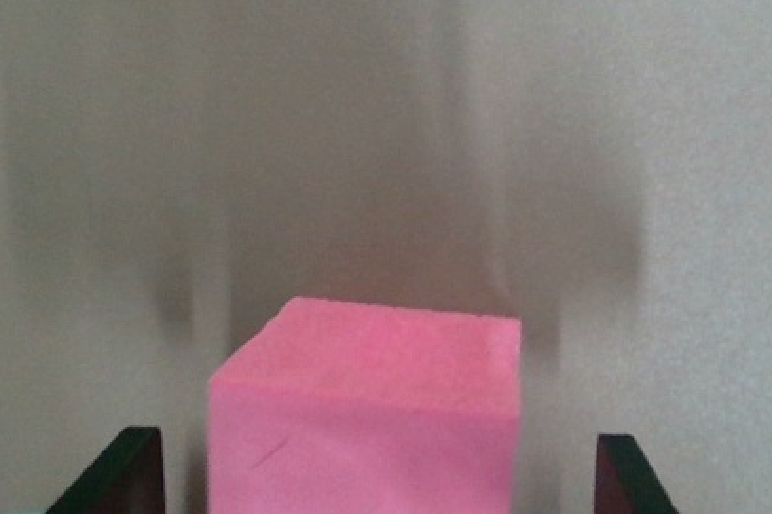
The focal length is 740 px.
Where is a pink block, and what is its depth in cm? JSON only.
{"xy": [359, 465], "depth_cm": 12.9}
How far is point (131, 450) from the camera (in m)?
0.138
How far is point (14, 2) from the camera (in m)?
0.190
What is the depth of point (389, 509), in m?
0.130
